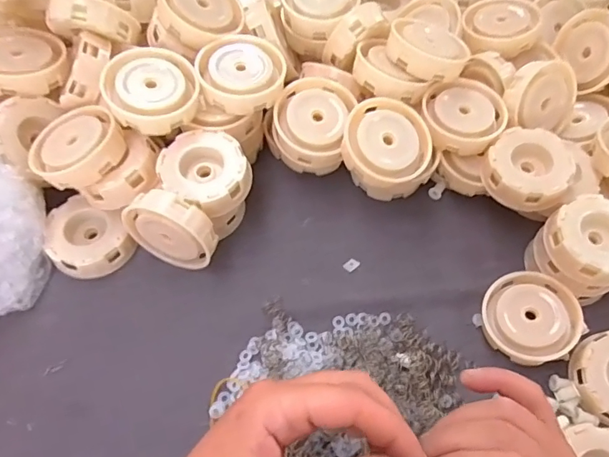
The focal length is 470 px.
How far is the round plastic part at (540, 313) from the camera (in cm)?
34.8
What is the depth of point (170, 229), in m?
0.33
